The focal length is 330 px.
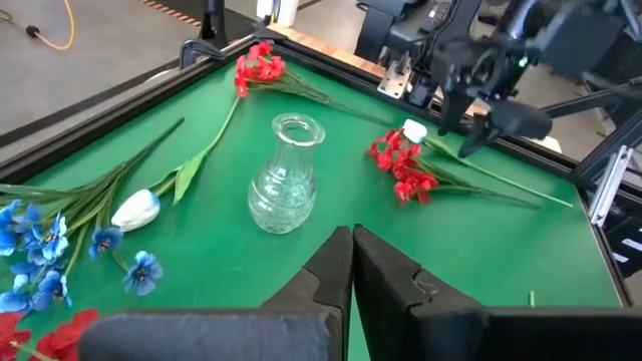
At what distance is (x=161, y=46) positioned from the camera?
229.6 cm

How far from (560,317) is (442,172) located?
0.519 m

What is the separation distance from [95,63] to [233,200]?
85.47 inches

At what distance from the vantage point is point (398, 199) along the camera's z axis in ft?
1.560

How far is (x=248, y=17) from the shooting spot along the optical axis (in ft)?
9.989

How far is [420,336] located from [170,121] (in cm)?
49.3

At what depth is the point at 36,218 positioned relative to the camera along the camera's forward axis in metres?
0.291

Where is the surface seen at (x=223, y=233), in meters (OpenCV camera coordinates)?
(-0.112, 0.055, 0.361)

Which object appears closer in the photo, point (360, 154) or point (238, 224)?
point (238, 224)

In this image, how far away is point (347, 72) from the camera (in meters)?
0.712

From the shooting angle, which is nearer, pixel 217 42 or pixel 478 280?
pixel 478 280

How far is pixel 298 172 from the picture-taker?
0.327 metres

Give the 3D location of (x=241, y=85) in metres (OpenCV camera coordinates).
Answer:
(-0.141, -0.167, 0.553)

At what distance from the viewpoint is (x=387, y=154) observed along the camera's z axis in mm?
506

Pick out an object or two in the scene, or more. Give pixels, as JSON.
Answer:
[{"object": "clear vase", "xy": [286, 174]}]

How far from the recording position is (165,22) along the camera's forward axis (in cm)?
255.8

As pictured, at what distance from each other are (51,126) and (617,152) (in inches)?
81.53
